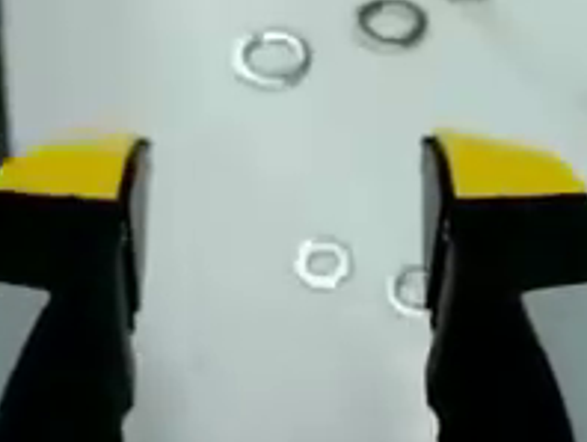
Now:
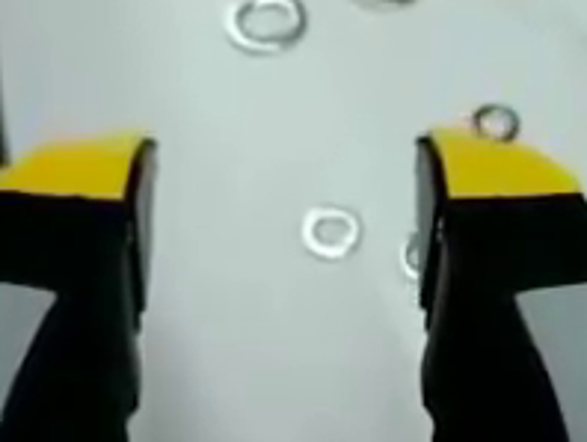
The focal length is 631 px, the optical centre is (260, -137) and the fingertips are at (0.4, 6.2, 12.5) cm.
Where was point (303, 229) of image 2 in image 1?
[297, 260]
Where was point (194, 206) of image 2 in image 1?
[192, 226]
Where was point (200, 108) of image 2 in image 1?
[204, 135]
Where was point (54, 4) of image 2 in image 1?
[66, 27]
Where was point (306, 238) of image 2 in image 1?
[299, 269]
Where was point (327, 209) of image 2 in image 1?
[320, 242]
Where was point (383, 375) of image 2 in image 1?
[371, 400]
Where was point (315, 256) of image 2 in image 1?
[307, 286]
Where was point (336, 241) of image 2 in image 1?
[327, 273]
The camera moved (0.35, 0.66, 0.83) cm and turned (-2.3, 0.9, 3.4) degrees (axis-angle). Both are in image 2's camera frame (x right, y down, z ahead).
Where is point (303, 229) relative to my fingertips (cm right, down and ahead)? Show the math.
In image 1: (297, 260)
Lens distortion: too large to triangulate
Depth ≈ 17.8 cm
Right of the camera ≈ 1.4 cm
Down from the camera ≈ 11.8 cm
From the fingertips = (right, down, depth) − fingertips = (1.4, 11.8, 17.8) − (0.4, 6.2, 12.5) = (1.0, 5.6, 5.3) cm
Is that point where the fingertips would close? no
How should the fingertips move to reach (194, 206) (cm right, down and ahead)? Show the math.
In image 1: (192, 226)
Lens distortion: too large to triangulate
Depth ≈ 18.8 cm
Right of the camera ≈ -2.2 cm
Down from the camera ≈ 11.5 cm
From the fingertips = (right, down, depth) − fingertips = (-2.2, 11.5, 18.8) − (0.4, 6.2, 12.5) = (-2.6, 5.3, 6.3) cm
Is that point where the fingertips would close? no
